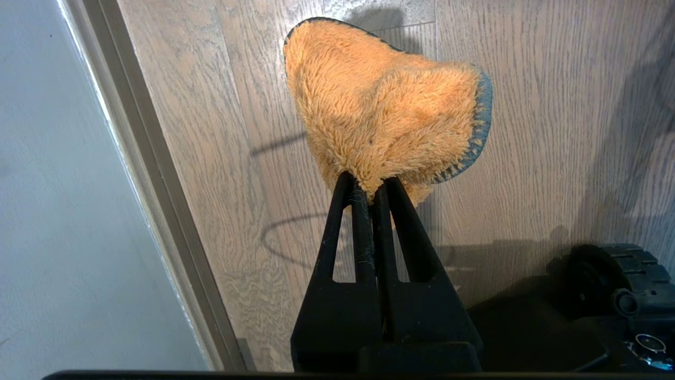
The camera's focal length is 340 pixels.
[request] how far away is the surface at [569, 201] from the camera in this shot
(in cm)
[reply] Estimated at 48.8 centimeters.
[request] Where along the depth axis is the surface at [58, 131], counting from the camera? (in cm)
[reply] That's 32.8 centimeters.
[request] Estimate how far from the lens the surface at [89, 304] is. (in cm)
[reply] 34.6 centimeters.
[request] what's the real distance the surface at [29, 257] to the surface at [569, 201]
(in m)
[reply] ~0.626 meters
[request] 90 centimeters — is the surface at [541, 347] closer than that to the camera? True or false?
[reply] True.
